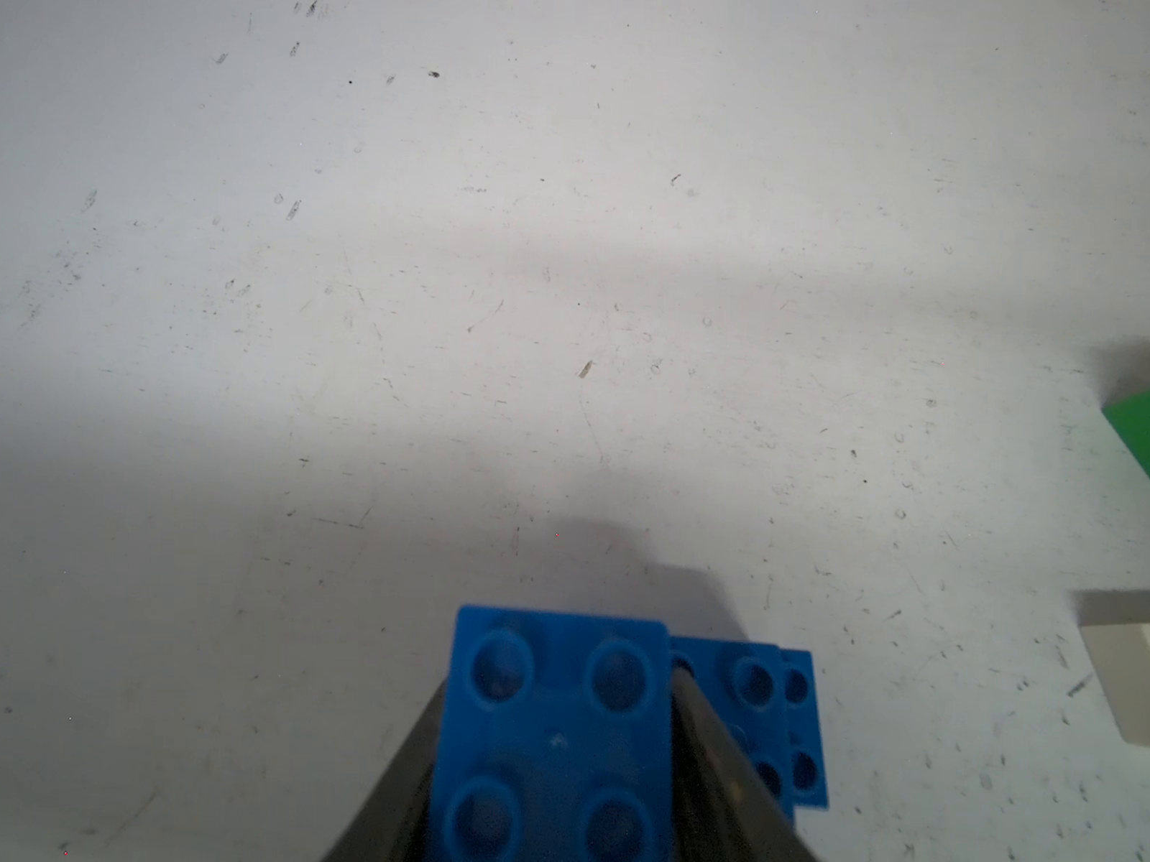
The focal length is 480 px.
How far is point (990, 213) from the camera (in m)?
0.23
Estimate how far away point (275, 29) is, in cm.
28.3
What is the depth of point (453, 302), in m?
0.21
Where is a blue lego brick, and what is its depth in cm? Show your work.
Location: (553, 756)
Edges: (440, 734), (670, 734)
Apparent span = 670 - 440 = 230 px
True span ≈ 3.1 cm
Distance = focal length * true span / apparent span = 480 * 3.1 / 230 = 6.5 cm
